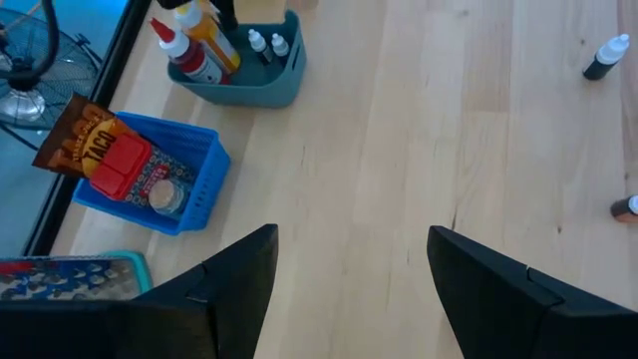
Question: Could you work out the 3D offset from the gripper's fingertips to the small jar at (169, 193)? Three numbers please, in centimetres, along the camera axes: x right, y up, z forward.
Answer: (-16.2, 0.8, 21.1)

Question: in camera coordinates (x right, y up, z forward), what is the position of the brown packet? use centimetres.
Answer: (-23.7, 5.0, 32.0)

